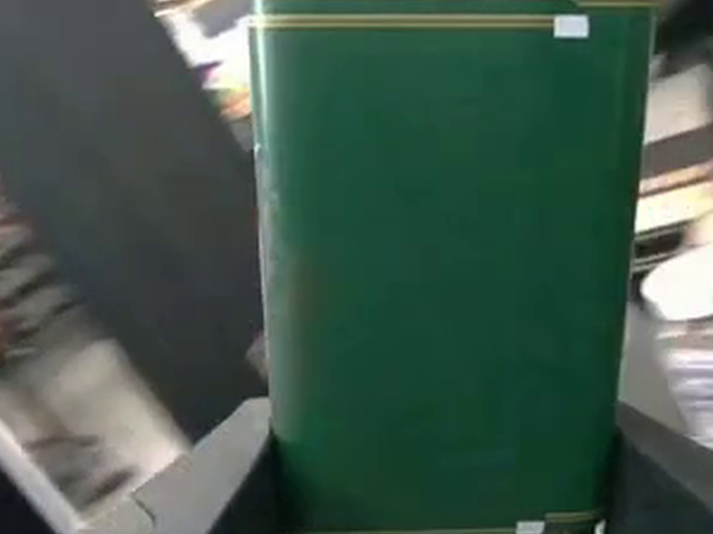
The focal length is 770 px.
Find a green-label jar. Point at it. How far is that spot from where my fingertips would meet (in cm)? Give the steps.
Where the fingertips would meet: pixel (442, 433), depth ≈ 11.0 cm
Green-label jar: pixel (455, 248), depth ≈ 8.6 cm
Forward = object depth - fingertip depth = 8.6 - 11.0 = -2.4 cm
Right of the fingertips ≈ -0.1 cm
Down from the fingertips ≈ -2.5 cm
Total distance = √(forward² + right² + down²) = √((-2.4)² + (-0.1)² + (-2.5)²) = 3.5 cm
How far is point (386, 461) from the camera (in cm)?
9.3
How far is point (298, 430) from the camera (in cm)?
9.3
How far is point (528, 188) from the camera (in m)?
0.09
